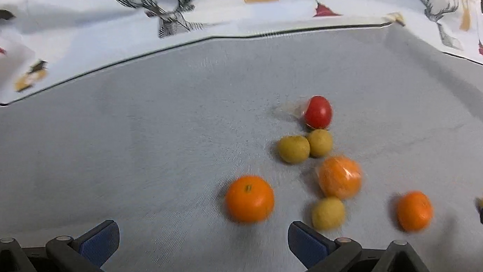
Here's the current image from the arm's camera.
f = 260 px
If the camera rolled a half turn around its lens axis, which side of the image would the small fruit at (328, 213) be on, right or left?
Left.
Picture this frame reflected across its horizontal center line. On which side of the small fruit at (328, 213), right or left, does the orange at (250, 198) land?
Left.
